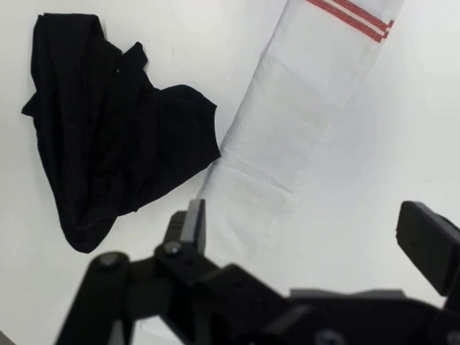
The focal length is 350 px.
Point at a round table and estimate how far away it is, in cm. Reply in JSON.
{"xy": [435, 153], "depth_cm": 52.1}
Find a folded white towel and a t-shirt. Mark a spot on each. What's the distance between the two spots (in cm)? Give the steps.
Folded white towel: at (291, 110), depth ≈ 49.8 cm
T-shirt: at (89, 139), depth ≈ 40.3 cm
Gap in the image plane ≈ 25.1 cm
Depth gap = 49.8 - 40.3 = 9.5 cm
Straight-line distance = √(gap in the image plane² + depth gap²) = √(25.1² + 9.5²) = 26.8 cm
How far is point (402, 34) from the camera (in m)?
0.470
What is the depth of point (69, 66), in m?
0.394
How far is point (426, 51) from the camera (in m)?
0.477
